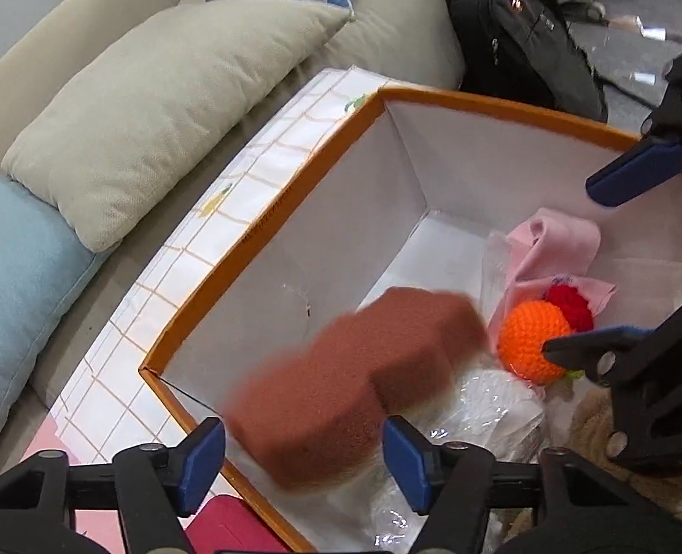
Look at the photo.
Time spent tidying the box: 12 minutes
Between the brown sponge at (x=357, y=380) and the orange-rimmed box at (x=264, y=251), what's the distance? 11.2cm
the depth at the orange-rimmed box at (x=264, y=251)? 24.0cm
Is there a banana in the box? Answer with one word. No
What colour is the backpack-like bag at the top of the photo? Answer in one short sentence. The bag is black.
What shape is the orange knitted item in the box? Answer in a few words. Round, like a ball
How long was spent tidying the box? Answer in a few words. 12 minutes
